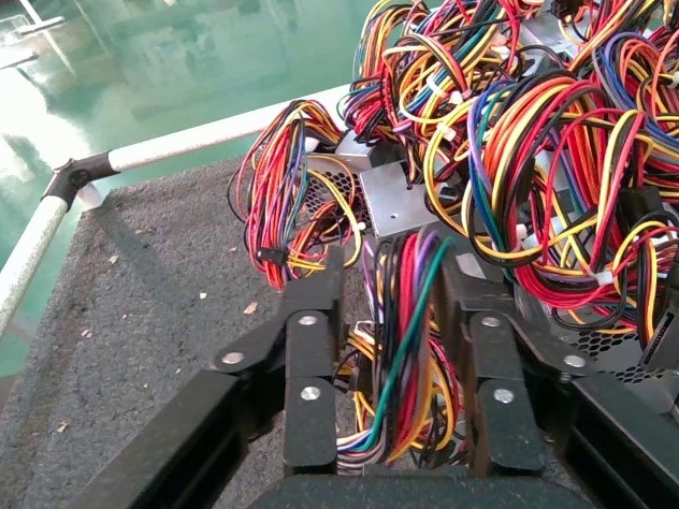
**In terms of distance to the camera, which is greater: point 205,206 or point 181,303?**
point 205,206

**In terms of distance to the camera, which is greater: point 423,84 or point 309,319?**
point 423,84

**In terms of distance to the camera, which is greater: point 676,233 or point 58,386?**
point 58,386

